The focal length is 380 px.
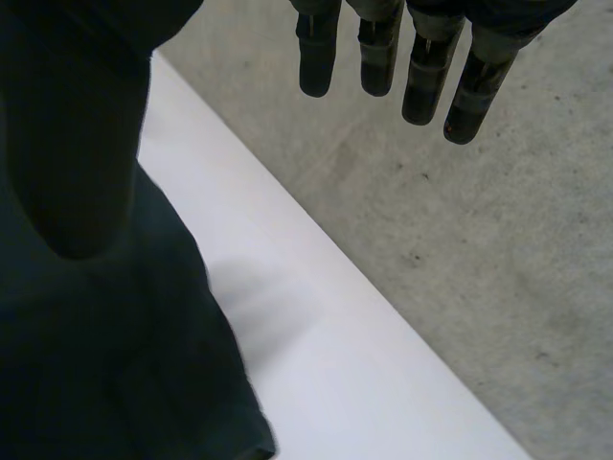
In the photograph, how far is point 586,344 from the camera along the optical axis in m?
0.47

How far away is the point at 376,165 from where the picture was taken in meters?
0.56

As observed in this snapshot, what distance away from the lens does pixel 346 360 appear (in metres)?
0.36

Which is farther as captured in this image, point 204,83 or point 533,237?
point 204,83

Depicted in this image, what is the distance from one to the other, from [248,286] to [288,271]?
0.262 feet

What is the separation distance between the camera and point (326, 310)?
1.332 feet

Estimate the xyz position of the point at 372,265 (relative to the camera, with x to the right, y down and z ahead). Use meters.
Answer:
(0.105, 0.059, 0.575)

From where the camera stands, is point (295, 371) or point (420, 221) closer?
point (295, 371)

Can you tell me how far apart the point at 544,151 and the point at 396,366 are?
12.76 inches

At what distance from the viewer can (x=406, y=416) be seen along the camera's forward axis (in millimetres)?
367

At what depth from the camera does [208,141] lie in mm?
546

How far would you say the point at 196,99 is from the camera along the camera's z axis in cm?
65.3

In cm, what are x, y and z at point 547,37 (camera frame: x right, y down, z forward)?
(30.1, -23.3, 46.0)

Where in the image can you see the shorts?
(106, 356)

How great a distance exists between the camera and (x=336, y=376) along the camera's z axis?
0.33 meters

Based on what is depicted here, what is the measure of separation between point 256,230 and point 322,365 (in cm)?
17.3

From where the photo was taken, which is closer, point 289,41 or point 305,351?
point 305,351

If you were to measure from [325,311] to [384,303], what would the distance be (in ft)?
0.58
